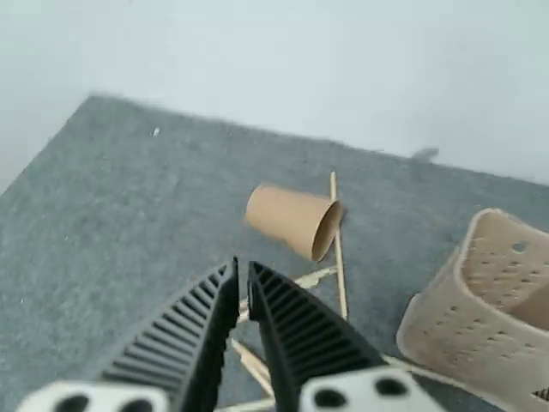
Query: I want to know how far the point at x=222, y=182 is from the camera. [m]
Result: 0.467
Query: I want to know how far the point at x=98, y=376 is from the camera. [m]
Result: 0.080
Query: Can you tell how far the point at x=251, y=17 is from the camera, in m?
Result: 0.467
Query: distance from camera to the point at x=394, y=82, in m?
Result: 0.479
Query: Tell me the distance from the camera to the point at x=479, y=207. [m]
Result: 0.436
Query: Please tell me the depth of the point at x=381, y=159 as seen from the camera. [m]
Result: 0.481
Query: Depth of the point at x=101, y=211 from the viewer, in m?
Result: 0.449
